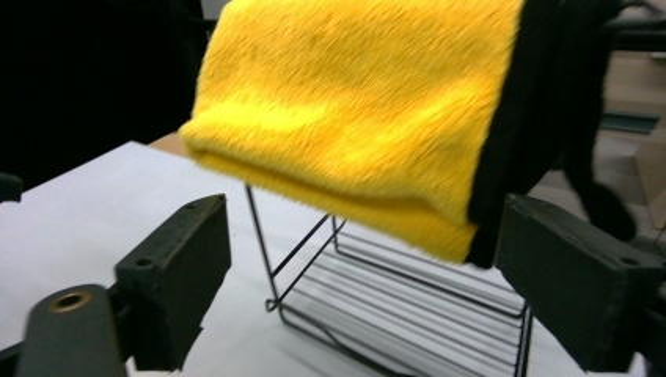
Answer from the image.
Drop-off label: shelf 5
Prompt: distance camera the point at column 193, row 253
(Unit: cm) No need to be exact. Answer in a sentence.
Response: The distance from the camera to the point at column 193, row 253 comes out to 8cm.

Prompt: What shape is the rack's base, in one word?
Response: Rectangular

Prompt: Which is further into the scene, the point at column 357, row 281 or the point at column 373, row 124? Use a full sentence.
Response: Depth comparison of the point at column 357, row 281 and the point at column 373, row 124: the farther is the point at column 357, row 281.

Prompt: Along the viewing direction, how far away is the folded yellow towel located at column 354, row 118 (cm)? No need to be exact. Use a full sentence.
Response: From the viewpoint of this photo, the folded yellow towel located at column 354, row 118 is 15cm away.

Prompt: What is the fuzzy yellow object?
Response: It is a towel or cloth.

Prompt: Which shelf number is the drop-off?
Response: Shelf 5

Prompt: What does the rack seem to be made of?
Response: Thin metal wire

